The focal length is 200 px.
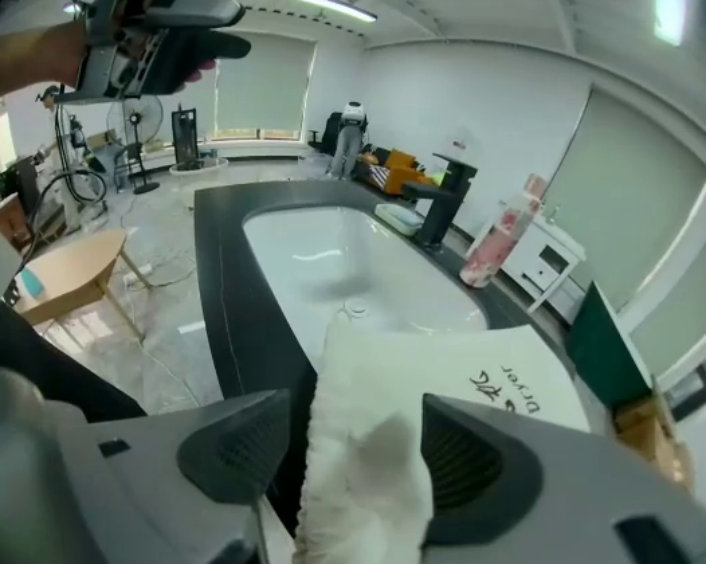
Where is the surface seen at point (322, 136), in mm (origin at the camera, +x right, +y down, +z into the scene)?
(-669, -3268, 4044)

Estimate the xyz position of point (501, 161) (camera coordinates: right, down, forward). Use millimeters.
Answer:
(1807, -1513, 1996)

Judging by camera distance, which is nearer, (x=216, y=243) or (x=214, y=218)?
(x=216, y=243)

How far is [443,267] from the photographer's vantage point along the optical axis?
14.60 inches

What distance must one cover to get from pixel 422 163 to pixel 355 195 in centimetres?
304.7

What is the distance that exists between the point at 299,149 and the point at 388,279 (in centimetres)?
475.3

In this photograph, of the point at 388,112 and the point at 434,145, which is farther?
the point at 388,112

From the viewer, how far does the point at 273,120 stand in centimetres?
346.4

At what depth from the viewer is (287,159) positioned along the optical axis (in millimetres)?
3953

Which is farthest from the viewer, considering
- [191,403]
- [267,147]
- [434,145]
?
[267,147]

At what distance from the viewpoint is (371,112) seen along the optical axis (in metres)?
3.438

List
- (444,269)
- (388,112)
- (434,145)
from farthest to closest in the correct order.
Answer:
(388,112) > (434,145) > (444,269)

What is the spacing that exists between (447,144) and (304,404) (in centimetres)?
315.8

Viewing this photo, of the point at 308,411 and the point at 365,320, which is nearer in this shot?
the point at 308,411

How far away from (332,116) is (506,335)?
5094 millimetres

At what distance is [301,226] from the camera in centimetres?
44.3

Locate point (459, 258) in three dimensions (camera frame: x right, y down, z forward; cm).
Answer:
(23.1, -5.4, 41.2)

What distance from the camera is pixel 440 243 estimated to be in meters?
0.427

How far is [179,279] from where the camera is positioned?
1.159 metres

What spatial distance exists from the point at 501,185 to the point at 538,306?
59.84 inches

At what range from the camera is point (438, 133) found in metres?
2.552

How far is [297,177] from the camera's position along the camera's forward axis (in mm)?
3082

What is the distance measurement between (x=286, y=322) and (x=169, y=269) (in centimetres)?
166.7
